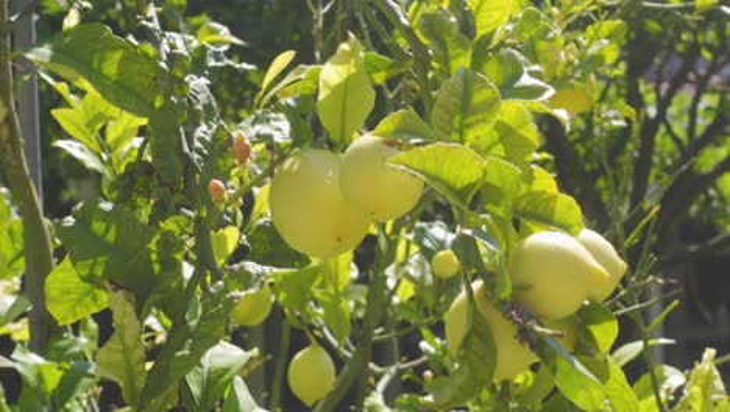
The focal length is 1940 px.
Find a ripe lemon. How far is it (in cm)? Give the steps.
Location: (314, 205)
Opposite edges: (290, 156), (339, 253)
Size in the image = sqrt((339 - 290)**2 + (253 - 156)**2) = 109 px
Actual size ~ 7.7 cm
Depth = focal length * actual size / size in the image = 1940 * 7.7 / 109 = 137.0 cm
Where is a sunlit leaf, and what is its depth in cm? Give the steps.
Location: (106, 66)
Opposite edges: (49, 41), (166, 92)
Size in the image = sqrt((166 - 49)**2 + (92 - 41)**2) = 128 px
Actual size ~ 9.4 cm
Depth = focal length * actual size / size in the image = 1940 * 9.4 / 128 = 142.5 cm
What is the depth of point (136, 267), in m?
1.43
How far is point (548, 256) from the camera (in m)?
1.30
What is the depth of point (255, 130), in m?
1.42
